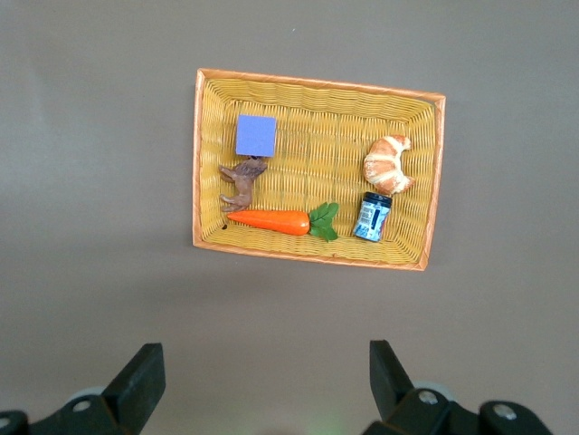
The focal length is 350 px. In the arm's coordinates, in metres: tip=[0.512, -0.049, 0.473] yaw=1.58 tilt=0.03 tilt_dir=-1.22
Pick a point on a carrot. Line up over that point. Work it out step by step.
Carrot: pixel (292, 222)
Going straight down, the gripper lands at: (290, 221)
Error right in the image ≈ 0.005 m
Error up in the image ≈ -0.002 m
Image right, in the arm's axes = (cos(yaw), sin(yaw)) = (cos(1.58), sin(1.58)) = (-0.009, 1.000)
Image up, in the arm's axes = (-sin(yaw), cos(yaw)) = (-1.000, -0.009)
Move = error right · image right + error up · image up = 0.005 · (-0.009, 1.000) + (-0.002) · (-1.000, -0.009) = (0.002, 0.005) m
Goal = tip + move = (0.512, -0.049) + (0.002, 0.005) = (0.514, -0.044) m
Distance to move = √(0.002² + 0.005²) = 0.005 m
Lined up already (within 0.02 m)? 0.005 < 0.02, so yes
